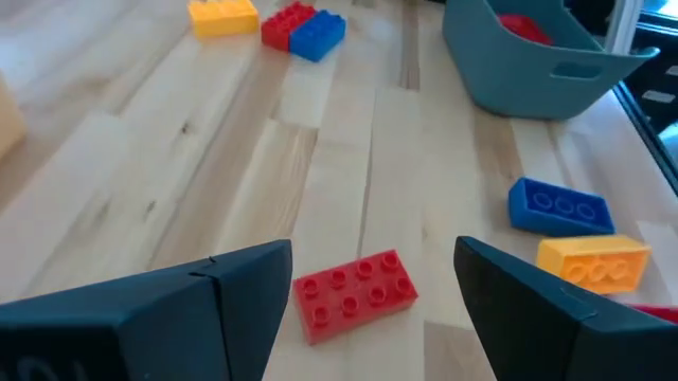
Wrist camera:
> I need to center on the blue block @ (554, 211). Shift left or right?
Right
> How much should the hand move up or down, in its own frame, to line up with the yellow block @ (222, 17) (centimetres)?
Up by 10.4 centimetres
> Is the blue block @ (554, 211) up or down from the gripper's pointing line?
Down
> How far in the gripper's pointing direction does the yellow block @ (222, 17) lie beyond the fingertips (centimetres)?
27.7 centimetres
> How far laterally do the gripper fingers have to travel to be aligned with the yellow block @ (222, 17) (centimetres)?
Left by 12.9 centimetres
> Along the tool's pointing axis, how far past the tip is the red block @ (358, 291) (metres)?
0.060 metres
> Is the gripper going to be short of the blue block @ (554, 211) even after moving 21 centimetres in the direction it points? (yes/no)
No
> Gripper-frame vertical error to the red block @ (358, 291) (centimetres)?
Down by 5.8 centimetres
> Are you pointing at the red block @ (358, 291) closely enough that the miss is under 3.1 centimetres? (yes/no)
No
